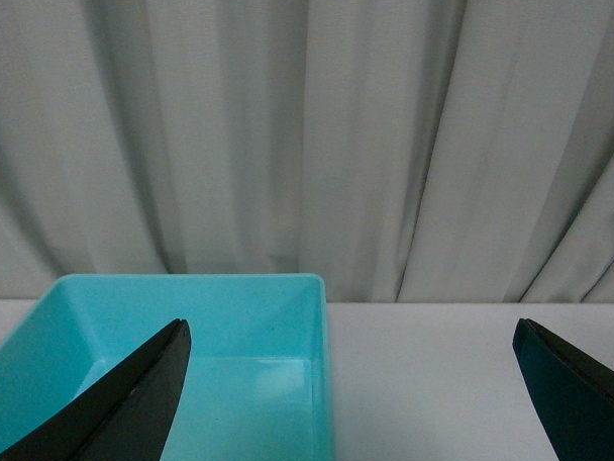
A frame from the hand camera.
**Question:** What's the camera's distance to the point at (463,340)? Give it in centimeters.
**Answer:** 45.8 cm

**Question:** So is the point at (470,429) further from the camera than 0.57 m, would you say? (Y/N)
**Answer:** N

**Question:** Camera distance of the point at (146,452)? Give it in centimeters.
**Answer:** 7.9 cm

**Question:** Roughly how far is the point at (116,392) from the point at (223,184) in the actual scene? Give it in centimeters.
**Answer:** 33.6 cm

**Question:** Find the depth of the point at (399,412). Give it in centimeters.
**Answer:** 37.7 cm

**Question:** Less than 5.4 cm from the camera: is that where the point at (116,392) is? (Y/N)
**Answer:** N

